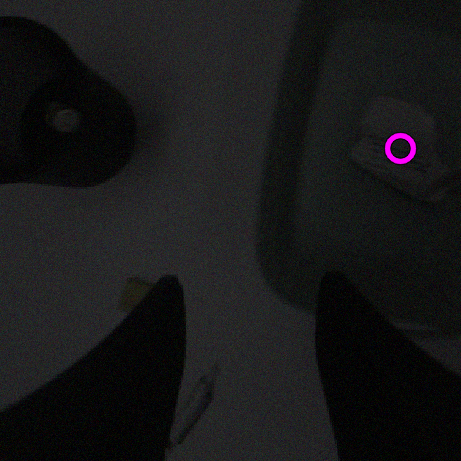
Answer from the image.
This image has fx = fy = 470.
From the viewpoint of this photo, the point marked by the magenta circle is 0.303 metres away.
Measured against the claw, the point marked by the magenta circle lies right.
